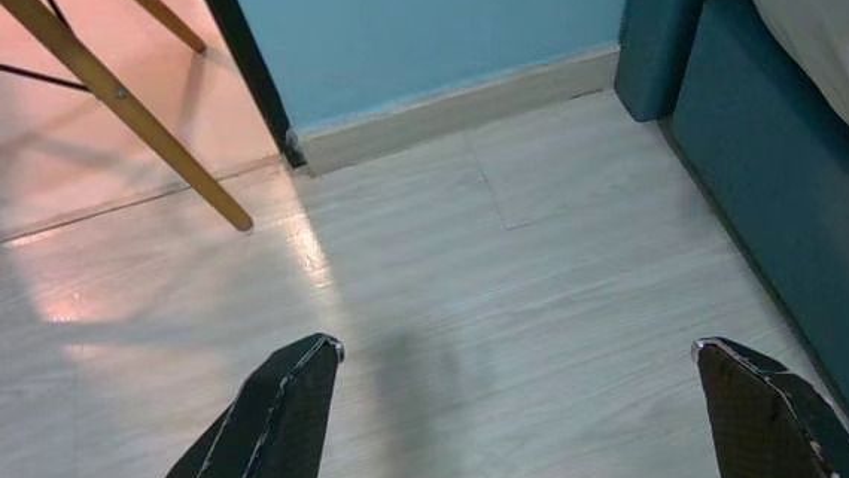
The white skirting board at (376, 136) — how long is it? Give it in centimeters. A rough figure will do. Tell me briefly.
It's 42 centimetres long.

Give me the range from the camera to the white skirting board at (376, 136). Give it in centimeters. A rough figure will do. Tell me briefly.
Its depth is about 78 centimetres.

